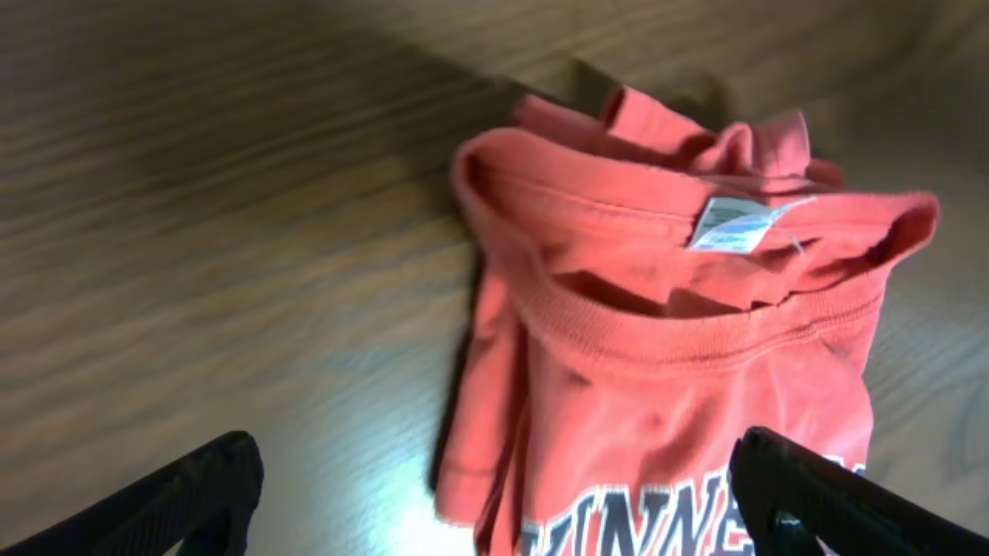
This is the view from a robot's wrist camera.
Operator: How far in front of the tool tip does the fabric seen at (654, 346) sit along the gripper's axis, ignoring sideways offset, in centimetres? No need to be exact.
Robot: 8 cm
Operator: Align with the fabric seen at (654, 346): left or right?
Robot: Right
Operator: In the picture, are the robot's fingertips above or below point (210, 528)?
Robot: Above
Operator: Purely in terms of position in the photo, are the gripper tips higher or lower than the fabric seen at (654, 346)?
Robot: Lower
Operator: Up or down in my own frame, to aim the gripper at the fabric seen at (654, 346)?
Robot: Down
